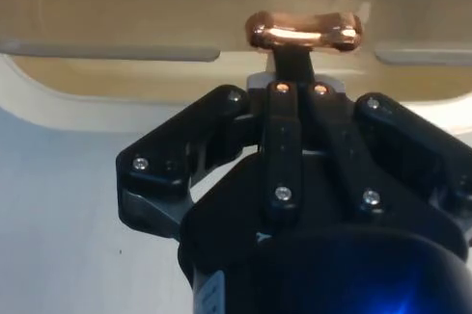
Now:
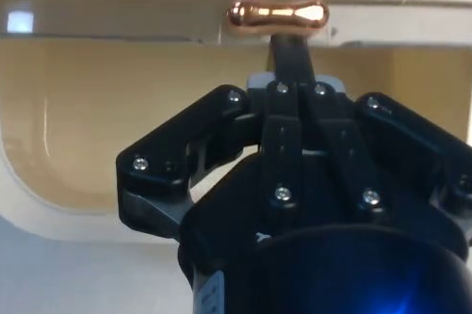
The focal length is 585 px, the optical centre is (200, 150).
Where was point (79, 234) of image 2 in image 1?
[84, 126]
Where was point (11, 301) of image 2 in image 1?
[15, 187]
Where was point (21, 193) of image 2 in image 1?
[18, 78]
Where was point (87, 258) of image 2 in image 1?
[94, 145]
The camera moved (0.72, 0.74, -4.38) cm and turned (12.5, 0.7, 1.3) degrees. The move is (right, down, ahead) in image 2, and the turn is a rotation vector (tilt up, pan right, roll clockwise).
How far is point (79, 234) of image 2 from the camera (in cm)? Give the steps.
In image 1: (84, 126)
Lens distortion: small
Corrected for the turn = (84, 126) rotated by (-12.5, -0.7, -1.3) degrees = (76, 258)
Parallax in y = 258 - 234 = 24 px
Pixels from centre = 258 - 150 = 108 px
Depth = (focal length * move down - pixels from centre * move ahead) / parallax = (585 * 0.74 - 108 * (-4.38)) / 24 = (432.9 - (-473.04)) / 24 = 905.94 / 24 = 37.7 cm
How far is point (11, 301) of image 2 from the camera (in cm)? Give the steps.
In image 1: (15, 187)
Lens distortion: small
Corrected for the turn = (15, 187) rotated by (-12.5, -0.7, -1.3) degrees = (2, 324)
Parallax in y = 324 - 301 = 23 px
Pixels from centre = 324 - 150 = 174 px
Depth = (focal length * move down - pixels from centre * move ahead) / parallax = (585 * 0.74 - 174 * (-4.38)) / 23 = (432.9 - (-762.12)) / 23 = 1195.02 / 23 = 52.0 cm
